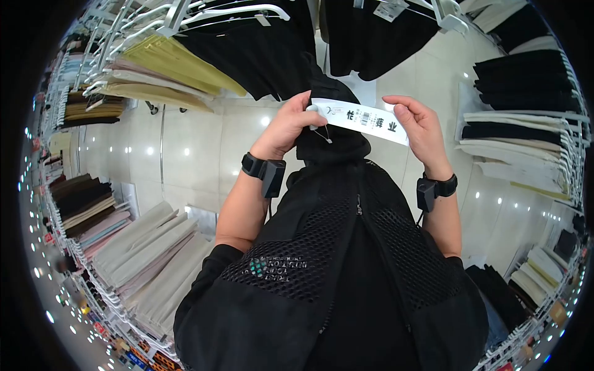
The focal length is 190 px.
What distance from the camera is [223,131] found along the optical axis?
144.1 centimetres

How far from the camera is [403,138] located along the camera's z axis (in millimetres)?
280

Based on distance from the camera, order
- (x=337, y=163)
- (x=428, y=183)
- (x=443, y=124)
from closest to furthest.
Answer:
(x=428, y=183) → (x=337, y=163) → (x=443, y=124)

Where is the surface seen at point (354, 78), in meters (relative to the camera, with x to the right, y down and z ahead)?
(0.348, -0.855, 1.246)

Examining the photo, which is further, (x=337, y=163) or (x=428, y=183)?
(x=337, y=163)

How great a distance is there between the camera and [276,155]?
1.103 ft

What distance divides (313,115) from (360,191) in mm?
142

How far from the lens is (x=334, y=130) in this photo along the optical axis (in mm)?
333

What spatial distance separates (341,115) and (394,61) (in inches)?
26.93

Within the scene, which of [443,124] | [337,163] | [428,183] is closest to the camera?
[428,183]

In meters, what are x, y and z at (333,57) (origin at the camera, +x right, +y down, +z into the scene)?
(0.118, -0.649, 0.760)

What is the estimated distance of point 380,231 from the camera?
24.1cm

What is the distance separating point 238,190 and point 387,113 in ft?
0.99

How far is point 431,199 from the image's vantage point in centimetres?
29.2

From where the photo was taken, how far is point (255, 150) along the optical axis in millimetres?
321

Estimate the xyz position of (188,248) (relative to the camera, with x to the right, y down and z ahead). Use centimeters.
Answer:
(-88.6, 42.6, 114.0)

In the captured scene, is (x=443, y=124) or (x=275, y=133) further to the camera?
(x=443, y=124)

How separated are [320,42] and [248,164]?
105.2 cm

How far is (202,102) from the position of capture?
1297 millimetres

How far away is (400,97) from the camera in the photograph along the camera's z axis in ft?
0.82

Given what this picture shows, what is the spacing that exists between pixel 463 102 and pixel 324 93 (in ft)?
5.61

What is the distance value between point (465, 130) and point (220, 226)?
1749 millimetres
